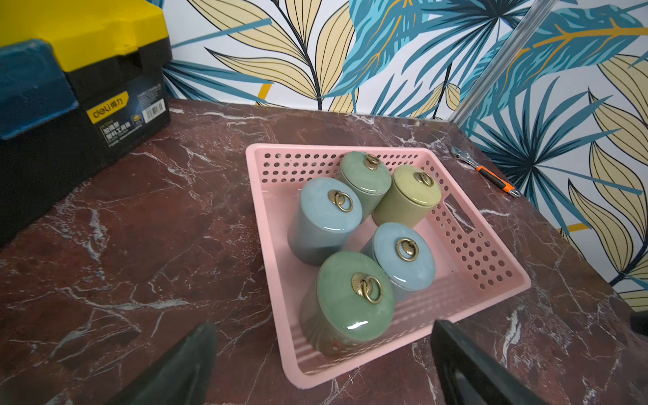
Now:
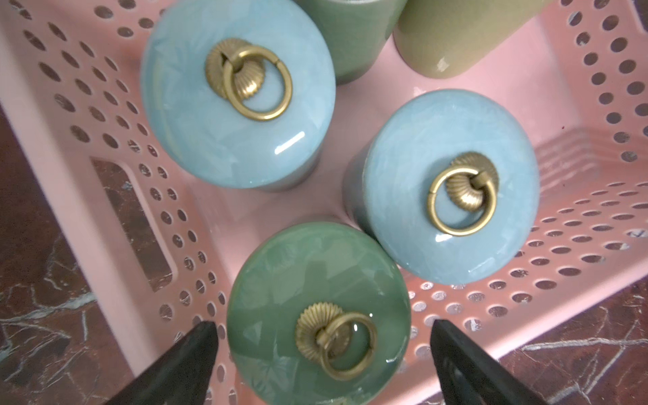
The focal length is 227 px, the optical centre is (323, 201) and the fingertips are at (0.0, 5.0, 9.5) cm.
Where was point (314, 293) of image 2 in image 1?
[358, 269]
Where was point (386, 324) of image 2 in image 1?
[385, 288]
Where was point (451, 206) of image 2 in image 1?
[403, 251]
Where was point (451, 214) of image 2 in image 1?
[404, 253]
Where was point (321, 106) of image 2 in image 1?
[358, 216]
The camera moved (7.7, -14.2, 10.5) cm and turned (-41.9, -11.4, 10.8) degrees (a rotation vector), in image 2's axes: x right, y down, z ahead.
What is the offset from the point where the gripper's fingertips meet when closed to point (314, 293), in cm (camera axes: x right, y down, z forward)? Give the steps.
In image 1: (358, 269)
Lens distortion: small
Without the rotation = (358, 269) rotated by (41.9, 11.4, -10.8) degrees = (409, 79)
Disparity in y = 79 − 293 = -214 px
Pixels from centre = 79 − 201 = -122 px
Depth = (focal length × move down − pixels from centre × move ahead) ÷ disparity = (227 × (-14.2) − (-122) × 10.5) ÷ (-214) = (-3223.4 − (-1281)) ÷ (-214) = -1942.4 ÷ (-214) = 9.1 cm
Right of the camera ≈ -0.4 cm
Down from the camera ≈ 3.5 cm
Offset = (right, down, depth) − fingertips = (-0.4, 3.5, 9.1) − (0.0, 5.0, 9.5) = (-0.4, -1.5, -0.4) cm
Between the fingers? maybe
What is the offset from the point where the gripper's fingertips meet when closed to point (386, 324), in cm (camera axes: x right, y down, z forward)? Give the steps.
In image 1: (385, 288)
Lens distortion: small
Without the rotation = (385, 288) rotated by (41.9, 11.4, -10.8) degrees = (440, 94)
Disparity in y = 94 − 324 = -230 px
Pixels from centre = 94 − 201 = -107 px
Depth = (focal length × move down − pixels from centre × move ahead) ÷ disparity = (227 × (-14.2) − (-107) × 10.5) ÷ (-230) = (-3223.4 − (-1123.5)) ÷ (-230) = -2099.9 ÷ (-230) = 9.1 cm
Right of the camera ≈ 2.5 cm
Down from the camera ≈ 4.6 cm
Offset = (right, down, depth) − fingertips = (2.5, 4.6, 9.1) − (0.0, 5.0, 9.5) = (2.5, -0.4, -0.4) cm
Between the fingers? maybe
